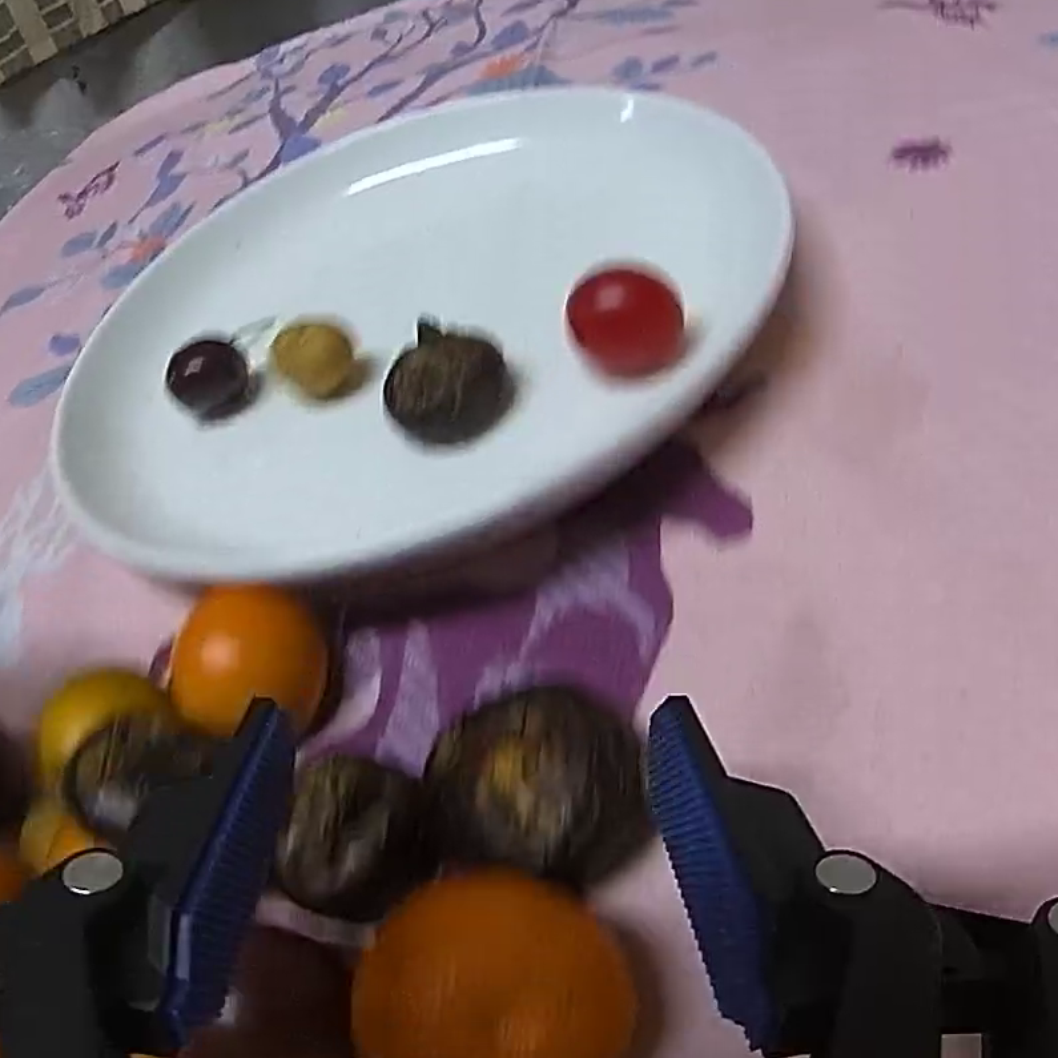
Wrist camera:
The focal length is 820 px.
In this picture, how far from the camera is the dark cherry near x=213, y=379?
1: 19 inches
2: 37 inches
3: 10 inches
-> 3: 10 inches
Compare the depth of the red cherry tomato and the big orange near x=494, y=1004; which is closer to the camera?
1: the red cherry tomato
2: the big orange
-> 2: the big orange
Could a parallel gripper set to 0.7 inches close around the red cherry tomato?
1: Yes
2: No
-> 2: No
Could you work out the distance between the dark cherry near x=213, y=379 and the red cherry tomato near x=619, y=313?
1: 10 inches
2: 5 inches
-> 2: 5 inches
